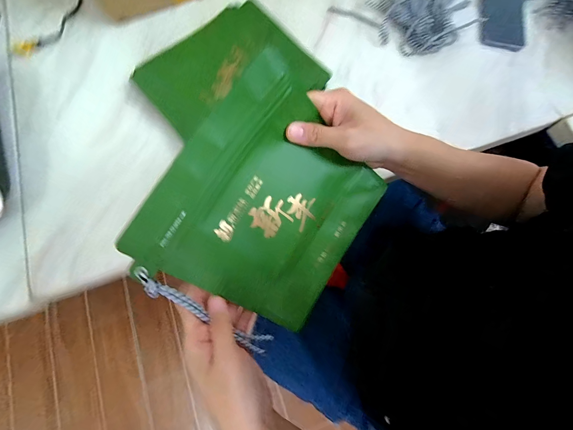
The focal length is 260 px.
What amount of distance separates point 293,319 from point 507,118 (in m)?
0.46

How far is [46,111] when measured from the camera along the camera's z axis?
40.6 centimetres

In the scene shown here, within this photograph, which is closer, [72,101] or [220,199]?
[220,199]

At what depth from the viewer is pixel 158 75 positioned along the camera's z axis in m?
0.39

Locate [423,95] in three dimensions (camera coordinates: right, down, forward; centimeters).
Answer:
(23.0, -20.0, 43.9)

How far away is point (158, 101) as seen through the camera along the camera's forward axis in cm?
37.4

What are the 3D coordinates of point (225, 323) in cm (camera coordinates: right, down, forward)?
(-5.4, 9.5, 22.9)

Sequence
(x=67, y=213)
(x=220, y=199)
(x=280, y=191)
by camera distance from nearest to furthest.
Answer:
(x=220, y=199)
(x=280, y=191)
(x=67, y=213)

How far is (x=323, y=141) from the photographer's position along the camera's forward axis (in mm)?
246

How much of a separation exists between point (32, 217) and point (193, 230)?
0.30m

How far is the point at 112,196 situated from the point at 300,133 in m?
0.31

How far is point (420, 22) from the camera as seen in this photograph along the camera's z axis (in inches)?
17.61

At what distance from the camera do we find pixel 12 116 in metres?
0.39

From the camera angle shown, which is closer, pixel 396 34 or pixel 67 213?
pixel 67 213

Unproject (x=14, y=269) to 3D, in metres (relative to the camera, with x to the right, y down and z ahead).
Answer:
(-0.377, 0.076, 0.363)

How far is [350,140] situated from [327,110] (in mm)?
36

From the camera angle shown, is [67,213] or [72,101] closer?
[67,213]

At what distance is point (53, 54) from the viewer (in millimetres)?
436

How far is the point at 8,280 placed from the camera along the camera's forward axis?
0.35 metres

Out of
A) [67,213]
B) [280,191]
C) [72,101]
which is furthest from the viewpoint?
[72,101]

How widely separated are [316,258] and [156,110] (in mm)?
308

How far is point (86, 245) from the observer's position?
1.153ft

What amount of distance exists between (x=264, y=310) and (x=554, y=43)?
65.5 cm
